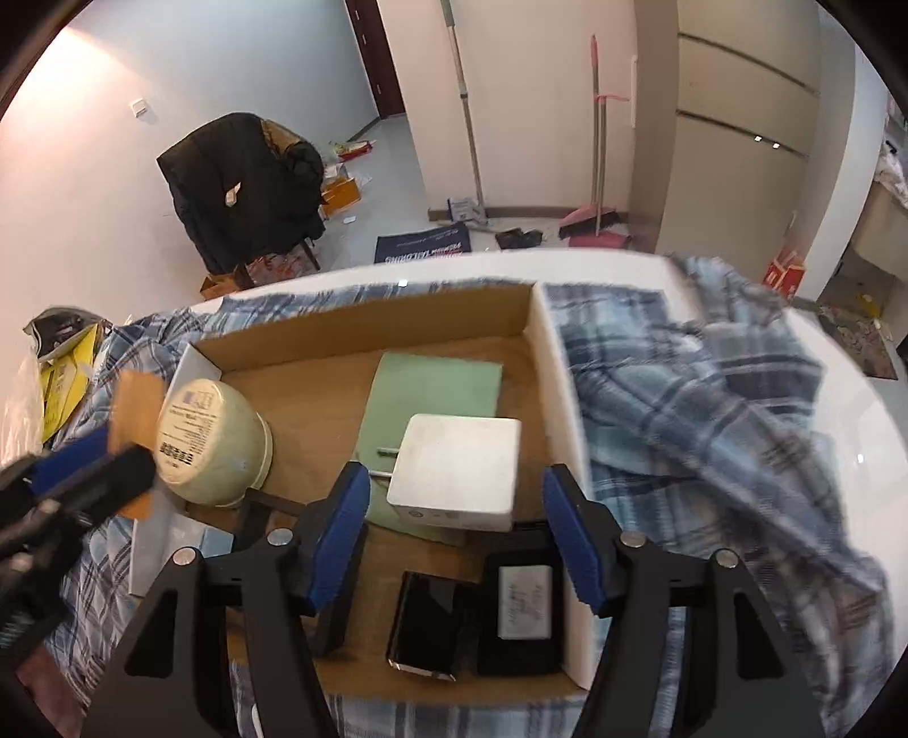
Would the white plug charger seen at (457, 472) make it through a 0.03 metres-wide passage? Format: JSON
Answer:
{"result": false}
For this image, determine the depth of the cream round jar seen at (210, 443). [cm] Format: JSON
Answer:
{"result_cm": 14}
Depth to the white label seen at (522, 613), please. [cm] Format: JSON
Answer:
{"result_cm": 11}
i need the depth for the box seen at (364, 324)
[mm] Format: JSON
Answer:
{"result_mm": 194}
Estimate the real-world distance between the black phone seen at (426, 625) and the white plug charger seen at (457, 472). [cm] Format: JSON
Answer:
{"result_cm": 6}
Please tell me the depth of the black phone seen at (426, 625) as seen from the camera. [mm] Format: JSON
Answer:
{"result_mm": 107}
